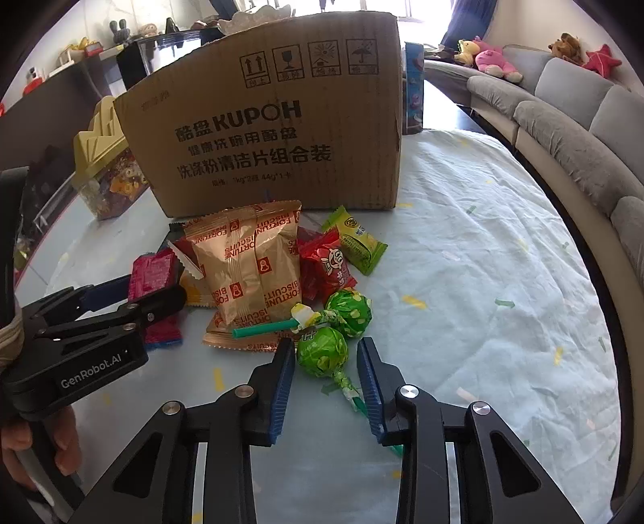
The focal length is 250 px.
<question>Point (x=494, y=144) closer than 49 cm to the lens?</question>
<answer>Yep</answer>
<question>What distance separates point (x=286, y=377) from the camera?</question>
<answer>Depth: 9.3 cm.</answer>
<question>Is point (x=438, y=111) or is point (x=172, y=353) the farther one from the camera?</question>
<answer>I think point (x=438, y=111).</answer>
